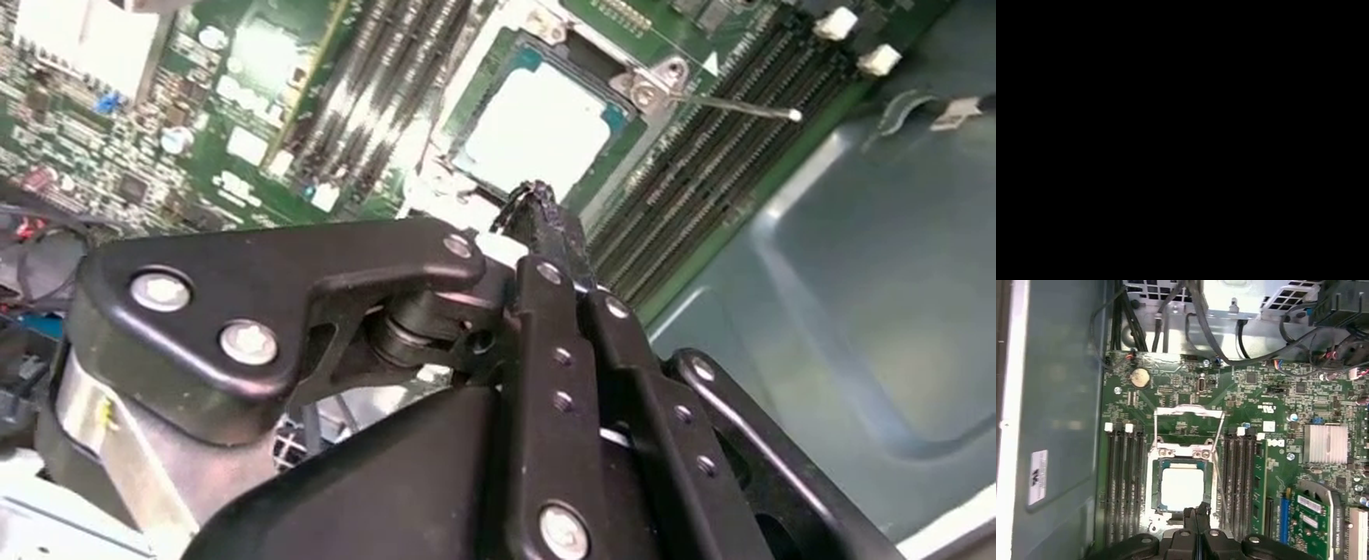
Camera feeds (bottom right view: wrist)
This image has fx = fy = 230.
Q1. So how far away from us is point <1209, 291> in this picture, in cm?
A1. 17.6 centimetres

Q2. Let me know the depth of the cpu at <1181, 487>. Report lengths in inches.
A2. 9.5 inches

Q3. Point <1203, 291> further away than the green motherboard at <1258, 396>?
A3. Nope

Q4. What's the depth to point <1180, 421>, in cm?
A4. 25.3 centimetres

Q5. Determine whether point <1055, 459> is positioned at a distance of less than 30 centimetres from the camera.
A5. Yep

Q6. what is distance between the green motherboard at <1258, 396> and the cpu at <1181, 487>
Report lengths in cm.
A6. 13.2 centimetres

